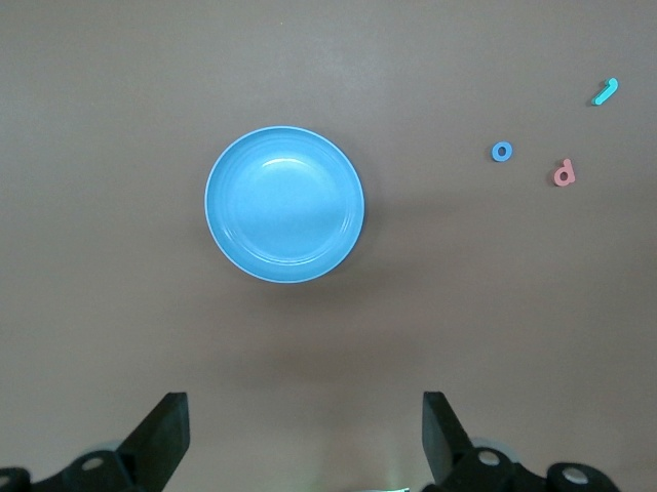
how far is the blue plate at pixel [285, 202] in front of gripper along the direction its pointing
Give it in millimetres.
The blue plate at pixel [285, 202] is 357 millimetres ahead.
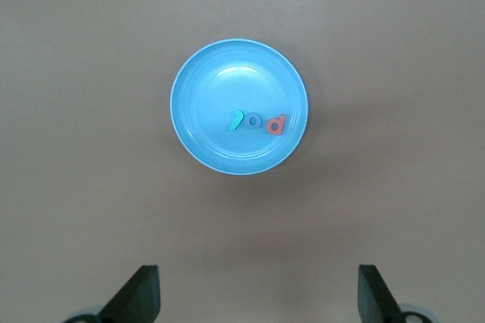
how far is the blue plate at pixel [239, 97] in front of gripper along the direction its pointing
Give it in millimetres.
The blue plate at pixel [239, 97] is 346 millimetres ahead.
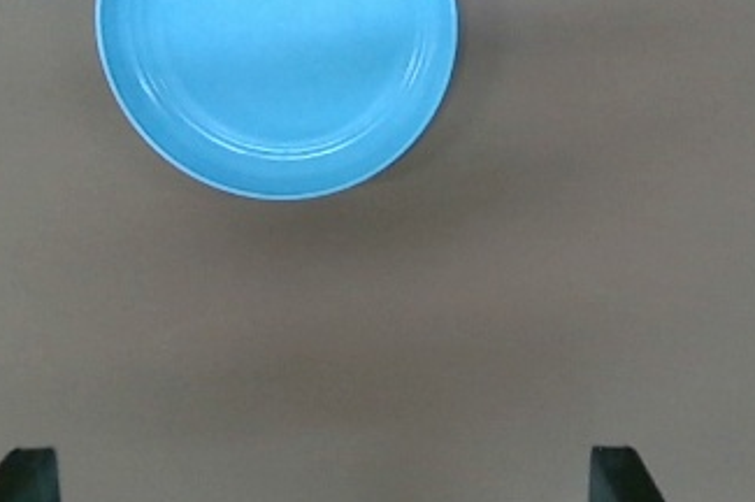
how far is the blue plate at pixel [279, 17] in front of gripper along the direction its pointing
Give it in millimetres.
The blue plate at pixel [279, 17] is 356 millimetres ahead.
